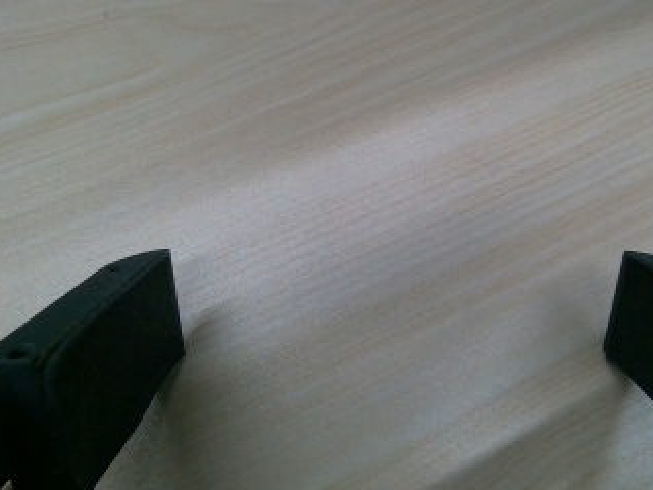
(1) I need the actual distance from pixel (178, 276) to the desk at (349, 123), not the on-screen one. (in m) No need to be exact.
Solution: ~0.06 m
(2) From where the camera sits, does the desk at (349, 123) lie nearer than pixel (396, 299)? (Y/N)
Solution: N.
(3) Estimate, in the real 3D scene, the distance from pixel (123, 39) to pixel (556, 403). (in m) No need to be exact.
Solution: It's about 0.16 m.
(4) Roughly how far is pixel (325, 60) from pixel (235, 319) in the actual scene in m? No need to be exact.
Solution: About 0.09 m apart.
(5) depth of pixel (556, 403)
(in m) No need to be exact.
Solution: Roughly 0.09 m.
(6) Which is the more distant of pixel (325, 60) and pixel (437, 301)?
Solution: Probably pixel (325, 60).
